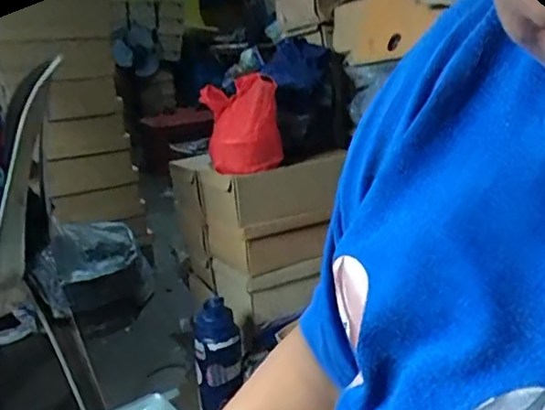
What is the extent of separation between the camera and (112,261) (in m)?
1.660

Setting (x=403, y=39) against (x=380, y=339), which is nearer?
(x=380, y=339)

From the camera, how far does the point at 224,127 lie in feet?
3.592

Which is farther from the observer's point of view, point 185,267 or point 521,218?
point 185,267

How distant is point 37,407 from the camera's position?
124.1 centimetres

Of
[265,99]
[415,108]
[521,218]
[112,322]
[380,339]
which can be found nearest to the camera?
[521,218]

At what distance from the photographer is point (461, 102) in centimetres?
20.6

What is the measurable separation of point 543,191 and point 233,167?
917 mm

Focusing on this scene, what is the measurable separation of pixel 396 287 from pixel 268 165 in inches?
36.69

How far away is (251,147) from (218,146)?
0.212ft

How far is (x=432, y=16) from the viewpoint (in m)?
0.966

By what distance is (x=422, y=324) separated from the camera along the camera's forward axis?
19.2 centimetres

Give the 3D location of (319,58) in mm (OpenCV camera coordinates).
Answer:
(104, -325, 1255)

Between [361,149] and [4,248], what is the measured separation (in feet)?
2.645

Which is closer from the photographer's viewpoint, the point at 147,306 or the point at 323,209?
the point at 323,209

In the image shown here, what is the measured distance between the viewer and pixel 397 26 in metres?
1.012

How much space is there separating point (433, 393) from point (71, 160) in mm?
1729

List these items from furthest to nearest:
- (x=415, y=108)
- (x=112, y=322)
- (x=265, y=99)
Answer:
(x=112, y=322)
(x=265, y=99)
(x=415, y=108)

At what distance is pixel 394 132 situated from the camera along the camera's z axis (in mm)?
231

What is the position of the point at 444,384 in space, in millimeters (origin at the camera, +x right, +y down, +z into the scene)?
(55, 57, 180)

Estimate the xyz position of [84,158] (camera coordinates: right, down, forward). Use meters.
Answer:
(-0.594, -0.146, 1.793)

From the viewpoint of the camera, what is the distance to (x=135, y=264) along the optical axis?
1717 mm
